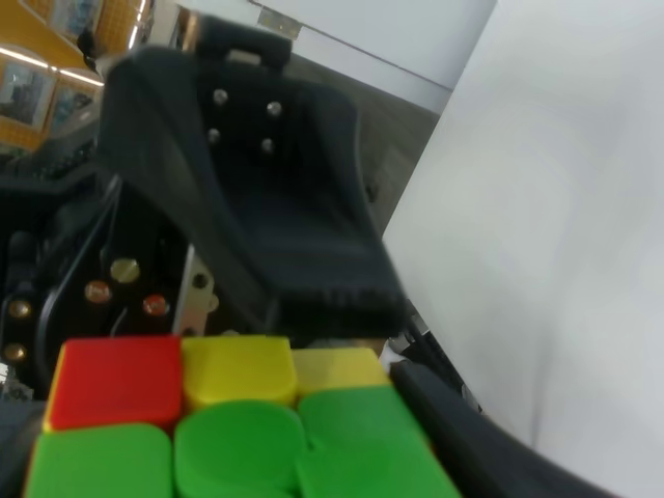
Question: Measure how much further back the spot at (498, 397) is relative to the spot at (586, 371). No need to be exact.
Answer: 0.06 m

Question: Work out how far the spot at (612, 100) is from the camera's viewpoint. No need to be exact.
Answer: 0.34 m

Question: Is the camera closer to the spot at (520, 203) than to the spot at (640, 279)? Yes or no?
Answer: No

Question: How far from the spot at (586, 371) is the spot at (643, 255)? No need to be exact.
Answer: 0.07 m

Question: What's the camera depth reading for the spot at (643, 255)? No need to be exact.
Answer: 0.31 m

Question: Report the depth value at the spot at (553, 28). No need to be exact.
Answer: 0.39 m

